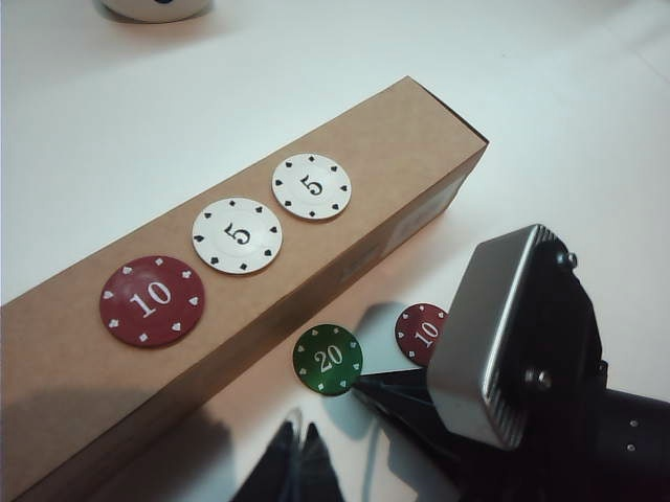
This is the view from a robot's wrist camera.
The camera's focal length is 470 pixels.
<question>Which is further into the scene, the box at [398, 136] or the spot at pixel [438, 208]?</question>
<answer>the spot at pixel [438, 208]</answer>
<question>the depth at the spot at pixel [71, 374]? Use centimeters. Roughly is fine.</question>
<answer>17 centimeters</answer>
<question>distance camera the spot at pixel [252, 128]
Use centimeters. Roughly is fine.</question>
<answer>33 centimeters</answer>
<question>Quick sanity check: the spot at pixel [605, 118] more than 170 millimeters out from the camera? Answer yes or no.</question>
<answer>yes</answer>
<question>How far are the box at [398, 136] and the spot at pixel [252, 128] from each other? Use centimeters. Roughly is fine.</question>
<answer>12 centimeters</answer>
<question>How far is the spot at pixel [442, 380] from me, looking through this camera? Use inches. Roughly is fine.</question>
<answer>6 inches</answer>
